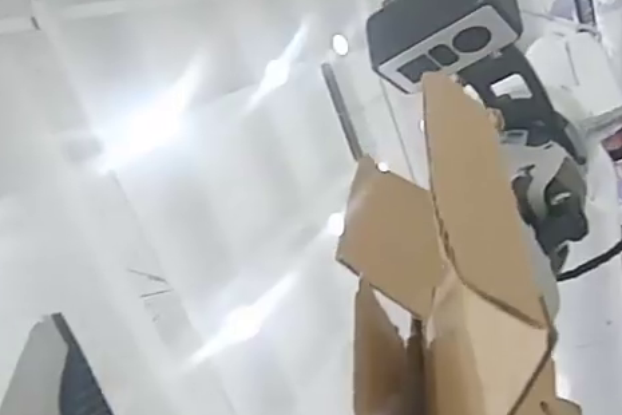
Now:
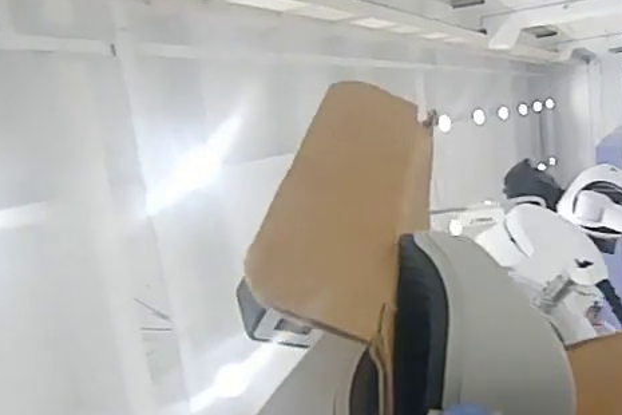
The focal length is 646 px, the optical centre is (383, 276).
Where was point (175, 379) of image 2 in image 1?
[188, 336]
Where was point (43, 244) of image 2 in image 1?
[20, 235]
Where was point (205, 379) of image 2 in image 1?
[214, 328]
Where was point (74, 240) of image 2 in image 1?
[49, 224]
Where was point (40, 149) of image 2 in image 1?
out of view
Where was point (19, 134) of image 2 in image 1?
out of view
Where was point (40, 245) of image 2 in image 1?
[18, 237]
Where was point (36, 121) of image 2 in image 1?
out of view
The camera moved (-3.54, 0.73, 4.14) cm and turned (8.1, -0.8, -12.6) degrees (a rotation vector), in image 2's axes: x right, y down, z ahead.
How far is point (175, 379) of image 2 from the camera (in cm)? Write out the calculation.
Match in image 1: (188, 336)
Lens distortion: small
Without the rotation = (188, 336) rotated by (-8.1, 0.8, 12.6) degrees = (176, 385)
Disparity in y = 385 - 379 = 6 px, too small to triangulate
Depth by eye ~ 441.4 cm
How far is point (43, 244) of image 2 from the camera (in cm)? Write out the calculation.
Match in image 1: (20, 235)
Lens distortion: too large to triangulate
Depth by eye ~ 376.1 cm
